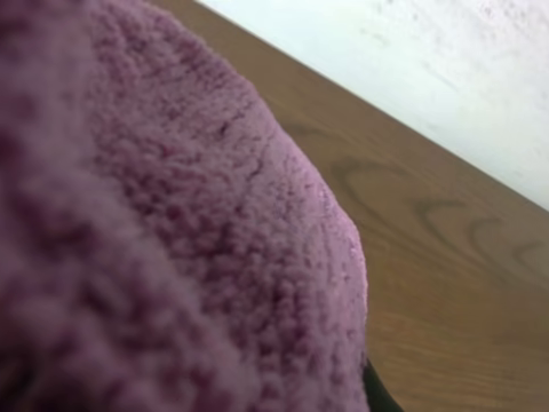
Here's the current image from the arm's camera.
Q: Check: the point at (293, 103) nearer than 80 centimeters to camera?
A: yes
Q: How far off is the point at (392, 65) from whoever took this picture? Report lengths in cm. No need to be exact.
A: 37
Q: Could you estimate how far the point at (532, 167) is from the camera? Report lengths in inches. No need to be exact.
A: 19
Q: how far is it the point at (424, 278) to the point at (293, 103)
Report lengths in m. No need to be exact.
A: 0.22
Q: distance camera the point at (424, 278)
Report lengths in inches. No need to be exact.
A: 14
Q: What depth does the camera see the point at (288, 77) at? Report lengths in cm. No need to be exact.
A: 35
